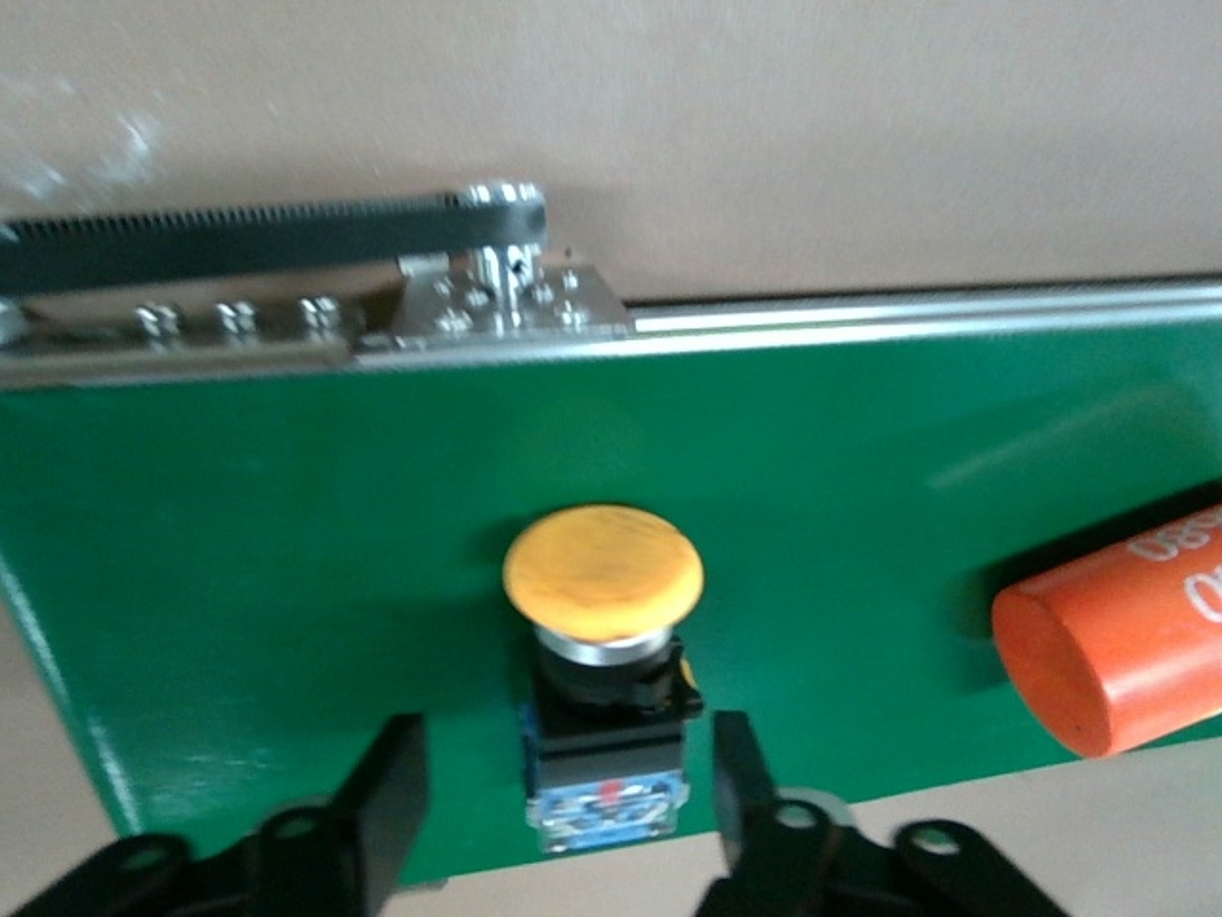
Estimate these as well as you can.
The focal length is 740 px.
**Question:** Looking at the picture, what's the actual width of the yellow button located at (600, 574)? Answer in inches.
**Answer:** Roughly 1.2 inches.

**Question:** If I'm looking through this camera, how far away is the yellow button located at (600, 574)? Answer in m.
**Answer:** Roughly 0.153 meters.

